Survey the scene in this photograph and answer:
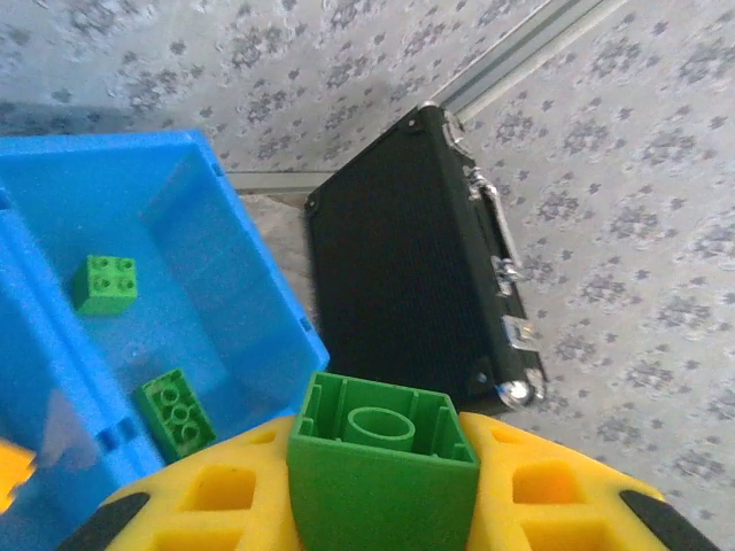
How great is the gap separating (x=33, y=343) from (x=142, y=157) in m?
0.15

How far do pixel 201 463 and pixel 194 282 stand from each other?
341mm

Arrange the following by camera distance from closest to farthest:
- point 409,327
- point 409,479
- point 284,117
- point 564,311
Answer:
1. point 409,479
2. point 409,327
3. point 284,117
4. point 564,311

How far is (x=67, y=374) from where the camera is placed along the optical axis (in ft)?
0.72

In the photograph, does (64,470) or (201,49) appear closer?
(64,470)

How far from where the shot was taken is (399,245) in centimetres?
42.3

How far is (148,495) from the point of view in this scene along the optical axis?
0.06 meters

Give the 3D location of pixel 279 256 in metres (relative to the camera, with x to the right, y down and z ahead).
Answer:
(-0.105, -0.022, 0.505)

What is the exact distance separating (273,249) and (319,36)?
0.734ft

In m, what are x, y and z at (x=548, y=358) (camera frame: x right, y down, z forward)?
(0.236, 0.111, 0.604)

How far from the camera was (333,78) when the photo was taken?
44.8cm

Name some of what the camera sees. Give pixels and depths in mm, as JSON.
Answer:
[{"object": "green lego", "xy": [383, 460], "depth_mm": 66}]

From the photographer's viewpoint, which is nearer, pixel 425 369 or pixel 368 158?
pixel 425 369

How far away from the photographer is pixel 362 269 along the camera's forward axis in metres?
0.45

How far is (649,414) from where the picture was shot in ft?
1.78

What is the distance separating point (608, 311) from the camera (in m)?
0.55

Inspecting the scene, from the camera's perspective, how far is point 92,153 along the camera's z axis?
0.908 feet

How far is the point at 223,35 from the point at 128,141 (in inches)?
4.26
